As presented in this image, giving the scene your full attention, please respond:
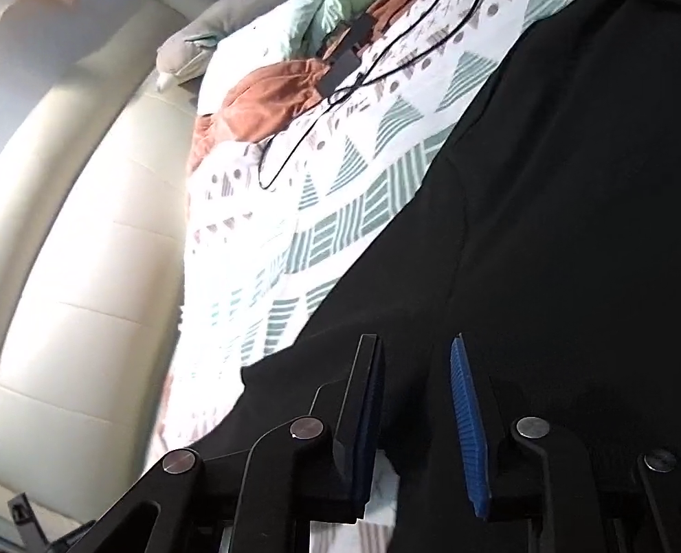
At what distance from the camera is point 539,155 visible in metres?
0.17

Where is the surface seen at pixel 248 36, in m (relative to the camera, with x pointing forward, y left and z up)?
(0.830, 0.228, 0.526)

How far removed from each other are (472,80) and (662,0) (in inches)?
6.80

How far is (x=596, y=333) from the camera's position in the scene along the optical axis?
0.12 metres

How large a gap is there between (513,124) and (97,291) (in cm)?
89.9

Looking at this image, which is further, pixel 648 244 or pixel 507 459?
pixel 648 244

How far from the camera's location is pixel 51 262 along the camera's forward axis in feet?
2.64

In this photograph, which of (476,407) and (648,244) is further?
(648,244)

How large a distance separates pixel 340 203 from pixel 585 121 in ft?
0.85

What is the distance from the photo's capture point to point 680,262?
0.11m

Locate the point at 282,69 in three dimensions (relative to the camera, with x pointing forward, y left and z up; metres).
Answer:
(0.724, 0.122, 0.382)

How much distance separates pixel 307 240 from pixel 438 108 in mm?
181

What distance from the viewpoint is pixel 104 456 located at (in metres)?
0.72

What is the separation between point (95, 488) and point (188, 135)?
89.1 cm

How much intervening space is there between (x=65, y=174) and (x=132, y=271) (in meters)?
0.34

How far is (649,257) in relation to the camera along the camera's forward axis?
118mm

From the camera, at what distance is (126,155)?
973 millimetres

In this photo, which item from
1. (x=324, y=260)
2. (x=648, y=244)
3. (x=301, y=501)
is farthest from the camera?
(x=324, y=260)

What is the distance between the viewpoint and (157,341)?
0.88 meters

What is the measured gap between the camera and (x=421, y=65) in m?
0.37

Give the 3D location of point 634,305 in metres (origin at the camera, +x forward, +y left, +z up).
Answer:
(0.117, -0.097, -0.012)

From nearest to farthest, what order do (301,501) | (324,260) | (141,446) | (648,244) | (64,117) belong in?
(301,501) → (648,244) → (324,260) → (141,446) → (64,117)

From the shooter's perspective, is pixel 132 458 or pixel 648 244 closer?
pixel 648 244
